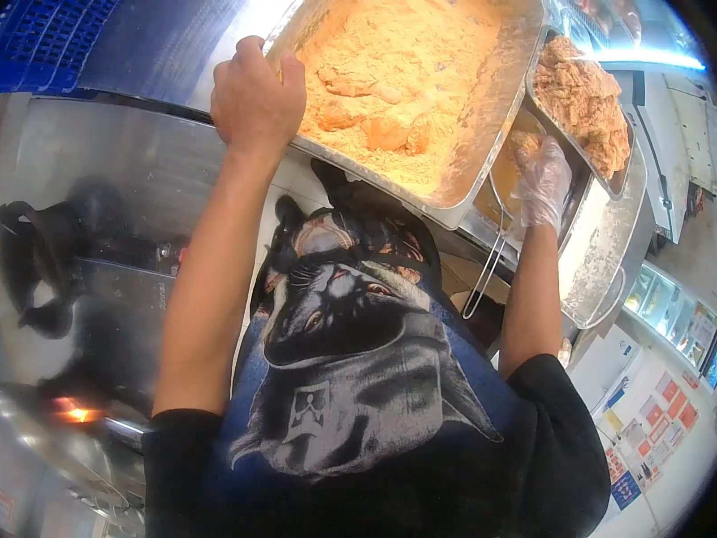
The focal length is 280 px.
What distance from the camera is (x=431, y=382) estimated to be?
124mm

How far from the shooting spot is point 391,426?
3.91 inches

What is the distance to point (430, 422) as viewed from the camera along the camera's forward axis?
0.316 feet

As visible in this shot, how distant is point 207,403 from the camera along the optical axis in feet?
0.634

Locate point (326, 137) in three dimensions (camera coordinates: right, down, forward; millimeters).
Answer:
(-42, -183, 351)

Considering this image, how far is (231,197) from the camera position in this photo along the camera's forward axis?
232 millimetres

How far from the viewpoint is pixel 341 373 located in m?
0.147

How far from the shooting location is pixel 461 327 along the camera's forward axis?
0.267 meters

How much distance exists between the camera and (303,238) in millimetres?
368

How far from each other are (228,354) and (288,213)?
3.503 feet

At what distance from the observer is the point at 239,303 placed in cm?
25.9

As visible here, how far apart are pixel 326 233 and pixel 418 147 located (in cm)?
20.9

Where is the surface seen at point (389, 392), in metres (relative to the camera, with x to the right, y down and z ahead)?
(0.015, 0.057, 0.119)

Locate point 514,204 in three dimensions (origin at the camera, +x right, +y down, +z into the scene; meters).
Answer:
(0.253, -0.104, 0.384)
